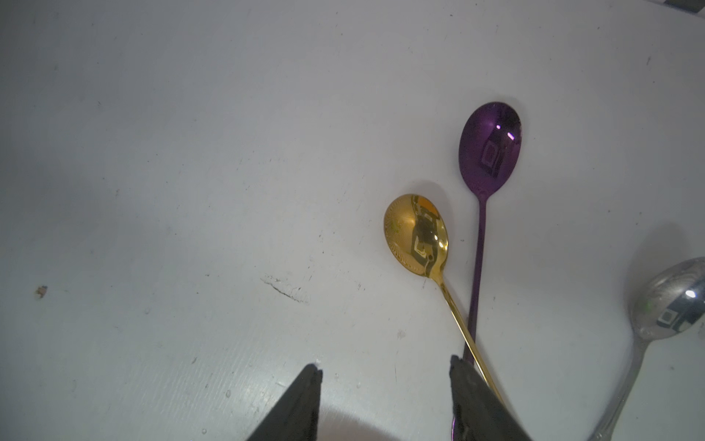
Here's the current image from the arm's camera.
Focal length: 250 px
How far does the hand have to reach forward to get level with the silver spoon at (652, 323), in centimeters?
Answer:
5.8cm
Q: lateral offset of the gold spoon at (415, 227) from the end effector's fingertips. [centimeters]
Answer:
Right: 2.9cm
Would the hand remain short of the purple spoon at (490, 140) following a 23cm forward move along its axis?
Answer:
Nope
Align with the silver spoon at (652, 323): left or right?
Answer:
Right
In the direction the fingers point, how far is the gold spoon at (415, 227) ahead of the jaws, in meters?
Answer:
0.089m
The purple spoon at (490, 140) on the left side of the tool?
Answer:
Nope
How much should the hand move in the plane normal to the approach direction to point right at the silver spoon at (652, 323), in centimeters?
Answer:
Right: 18.2cm, down: 3.5cm
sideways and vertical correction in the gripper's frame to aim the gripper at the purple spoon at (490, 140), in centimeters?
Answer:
Right: 8.1cm, up: 6.3cm
